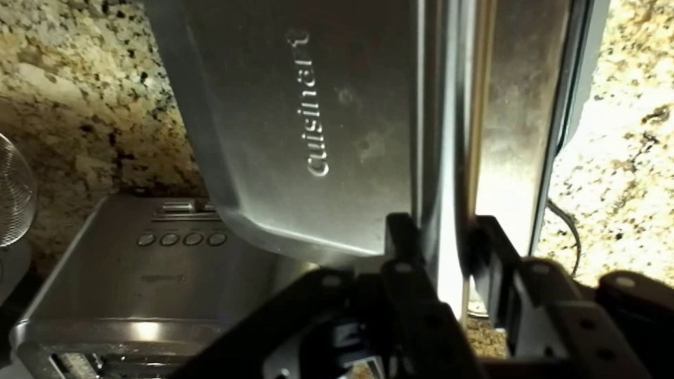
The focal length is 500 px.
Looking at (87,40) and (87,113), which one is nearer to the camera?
(87,40)

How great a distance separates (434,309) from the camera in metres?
0.101

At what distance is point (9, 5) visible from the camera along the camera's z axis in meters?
0.459

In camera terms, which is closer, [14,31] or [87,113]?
[14,31]

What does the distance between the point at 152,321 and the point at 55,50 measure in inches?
10.59

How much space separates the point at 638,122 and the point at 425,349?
49.0 centimetres

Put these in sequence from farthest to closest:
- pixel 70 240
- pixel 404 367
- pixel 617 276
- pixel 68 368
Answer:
pixel 70 240 > pixel 68 368 > pixel 617 276 > pixel 404 367

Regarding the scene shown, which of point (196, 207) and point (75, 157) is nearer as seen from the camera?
point (196, 207)

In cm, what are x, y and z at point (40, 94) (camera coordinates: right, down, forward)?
(-29.2, -9.3, 51.0)

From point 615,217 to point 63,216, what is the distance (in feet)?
2.089

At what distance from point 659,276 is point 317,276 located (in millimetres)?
630

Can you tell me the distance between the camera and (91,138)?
21.13 inches

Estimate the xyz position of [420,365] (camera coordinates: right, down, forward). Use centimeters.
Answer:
(1.4, 3.0, 8.4)

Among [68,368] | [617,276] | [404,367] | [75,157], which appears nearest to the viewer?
[404,367]

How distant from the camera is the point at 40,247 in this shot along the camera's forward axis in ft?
2.099

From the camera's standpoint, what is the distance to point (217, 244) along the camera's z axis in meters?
0.479

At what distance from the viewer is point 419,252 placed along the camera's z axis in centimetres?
13.9

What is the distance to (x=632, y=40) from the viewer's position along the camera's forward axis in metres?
0.437

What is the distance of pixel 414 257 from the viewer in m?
0.134

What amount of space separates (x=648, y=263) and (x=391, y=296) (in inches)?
23.71

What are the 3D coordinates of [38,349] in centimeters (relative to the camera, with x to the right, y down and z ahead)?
(-25.4, 13.7, 43.3)

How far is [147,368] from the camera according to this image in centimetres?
47.0

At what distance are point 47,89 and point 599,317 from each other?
0.543 meters
